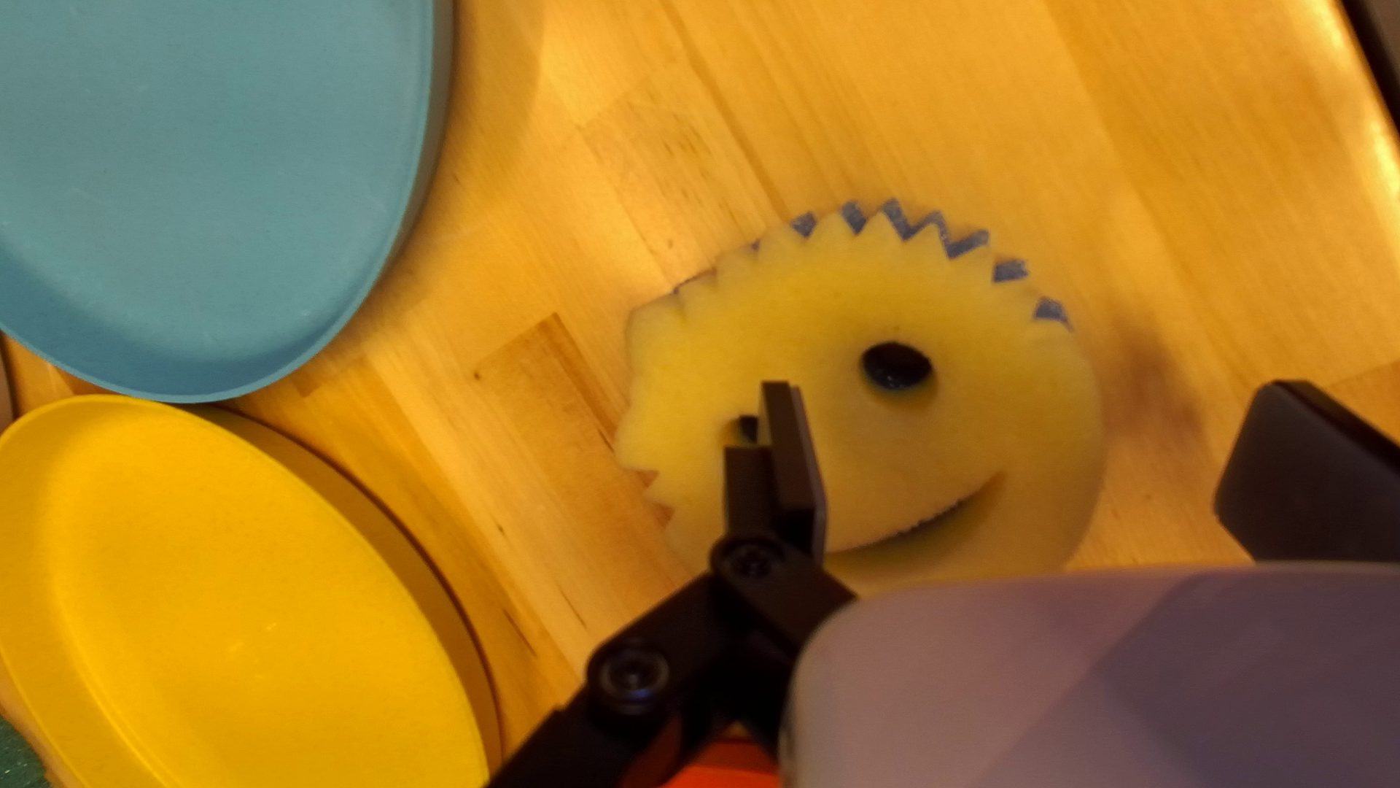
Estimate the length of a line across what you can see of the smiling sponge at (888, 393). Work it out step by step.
Physical size: about 10.3 cm
Opposite edges: (619, 428), (1089, 368)
Apparent size = sqrt((1089 - 619)^2 + (428 - 368)^2) = 474 px
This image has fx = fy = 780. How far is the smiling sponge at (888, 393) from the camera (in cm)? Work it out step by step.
Depth = focal length * physical size / apparent size = 780 * 10.3 / 474 = 16.9 cm
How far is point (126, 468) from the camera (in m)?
0.31
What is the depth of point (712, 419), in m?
0.18
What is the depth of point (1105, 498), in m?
0.19
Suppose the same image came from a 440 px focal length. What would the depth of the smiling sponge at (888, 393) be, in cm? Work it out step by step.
Depth = focal length * physical size / apparent size = 440 * 10.3 / 474 = 9.6 cm
